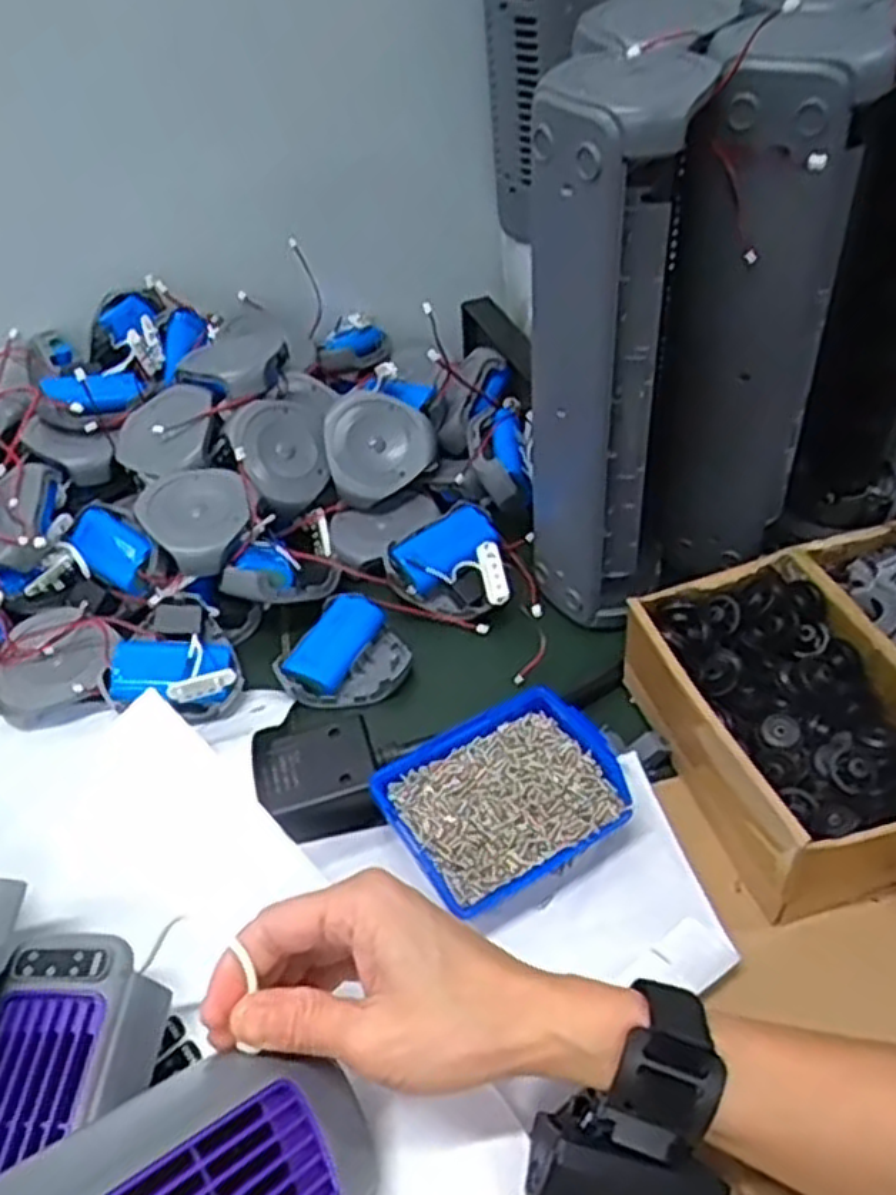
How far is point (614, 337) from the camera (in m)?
0.472
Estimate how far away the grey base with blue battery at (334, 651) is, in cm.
58.7
